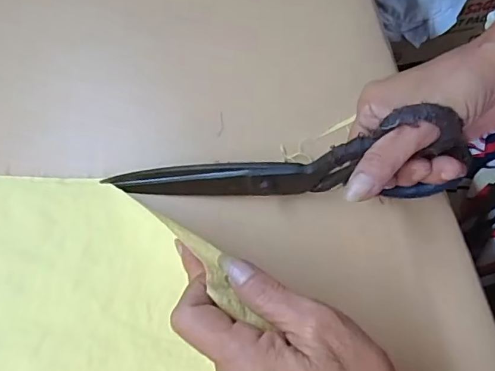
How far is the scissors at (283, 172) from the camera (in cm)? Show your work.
Opposite edges: (113, 186), (446, 186)
Real size across the line of sight ≈ 20.8 cm
Apparent size = 446 - 113 = 333 px
Focal length ≈ 460 px
Depth = focal length * real size / apparent size = 460 * 20.8 / 333 = 28.7 cm
